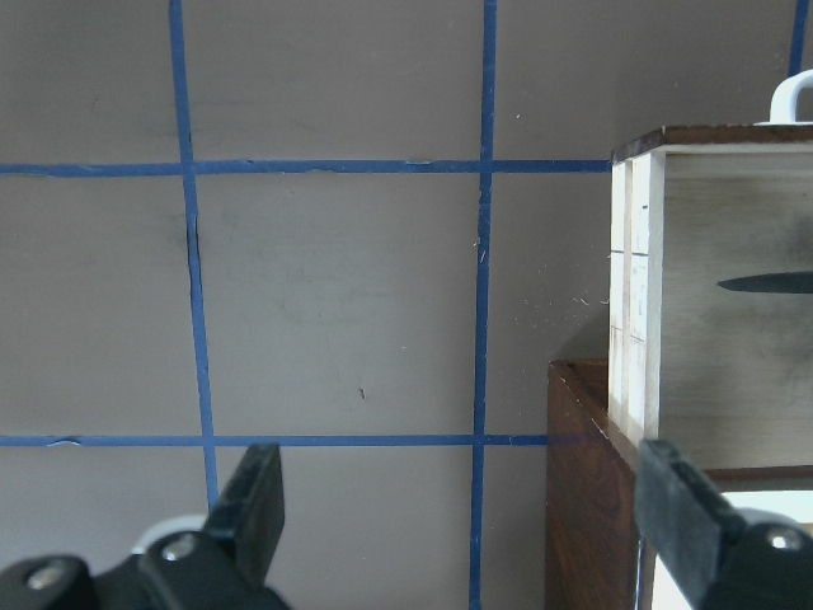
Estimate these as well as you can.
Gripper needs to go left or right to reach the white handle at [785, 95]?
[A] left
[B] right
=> [B] right
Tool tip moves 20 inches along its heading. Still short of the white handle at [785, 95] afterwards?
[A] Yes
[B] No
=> [B] No
